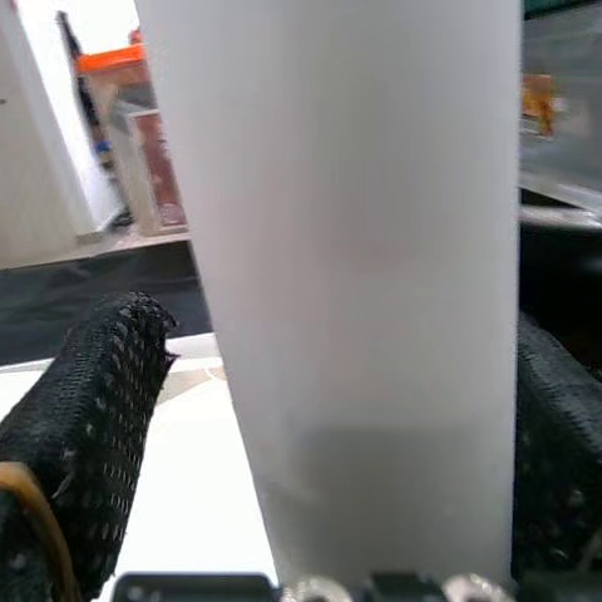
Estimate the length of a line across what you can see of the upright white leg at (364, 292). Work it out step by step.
True size ≈ 3.6 cm
Opposite edges: (206, 292), (517, 292)
Size in the image = 517 - 206 = 311 px
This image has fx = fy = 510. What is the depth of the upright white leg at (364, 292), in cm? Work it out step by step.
Distance = focal length * true size / size in the image = 510 * 3.6 / 311 = 5.9 cm
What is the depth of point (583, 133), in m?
0.418
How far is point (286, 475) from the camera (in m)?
0.066
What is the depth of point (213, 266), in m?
0.060
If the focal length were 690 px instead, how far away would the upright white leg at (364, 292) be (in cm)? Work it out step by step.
Distance = focal length * true size / size in the image = 690 * 3.6 / 311 = 8.0 cm
